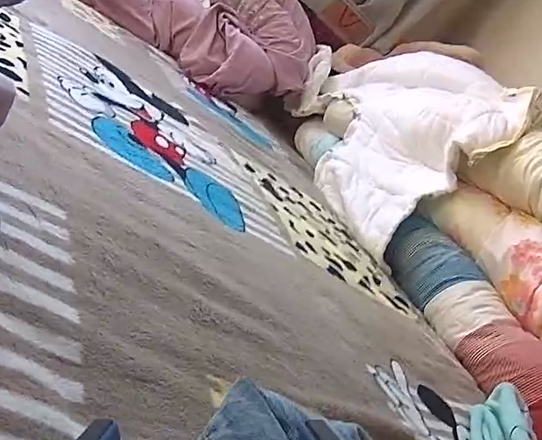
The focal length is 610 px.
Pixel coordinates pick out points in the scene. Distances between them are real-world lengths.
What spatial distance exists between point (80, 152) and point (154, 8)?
0.88 metres

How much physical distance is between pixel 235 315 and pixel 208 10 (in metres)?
1.01

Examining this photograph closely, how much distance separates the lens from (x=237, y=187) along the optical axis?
714 millimetres

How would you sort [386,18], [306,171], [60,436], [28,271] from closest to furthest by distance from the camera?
[60,436]
[28,271]
[306,171]
[386,18]

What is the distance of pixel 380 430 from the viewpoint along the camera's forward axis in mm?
431

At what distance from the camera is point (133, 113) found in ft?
2.26

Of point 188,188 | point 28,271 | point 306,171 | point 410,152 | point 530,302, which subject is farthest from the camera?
point 306,171

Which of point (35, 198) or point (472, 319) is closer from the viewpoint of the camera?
point (35, 198)

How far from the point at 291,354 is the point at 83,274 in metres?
0.17

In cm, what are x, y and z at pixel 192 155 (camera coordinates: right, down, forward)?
(-8.9, -7.5, 69.6)

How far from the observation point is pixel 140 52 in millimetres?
1047

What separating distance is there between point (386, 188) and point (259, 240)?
46.8 centimetres

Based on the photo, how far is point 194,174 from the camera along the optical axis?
0.64m

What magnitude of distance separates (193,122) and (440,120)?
0.45m

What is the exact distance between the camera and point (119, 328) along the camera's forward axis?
0.984 feet

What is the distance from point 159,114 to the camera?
0.76 meters

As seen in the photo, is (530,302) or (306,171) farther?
(306,171)

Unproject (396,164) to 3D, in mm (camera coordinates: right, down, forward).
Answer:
(220, -100, 1056)

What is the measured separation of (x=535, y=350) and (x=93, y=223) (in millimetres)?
639

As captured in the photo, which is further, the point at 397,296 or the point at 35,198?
the point at 397,296

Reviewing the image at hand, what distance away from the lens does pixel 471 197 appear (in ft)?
3.19

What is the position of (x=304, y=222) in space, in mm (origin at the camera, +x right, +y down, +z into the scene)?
(46, 3, 822)

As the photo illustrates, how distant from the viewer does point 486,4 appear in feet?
6.41
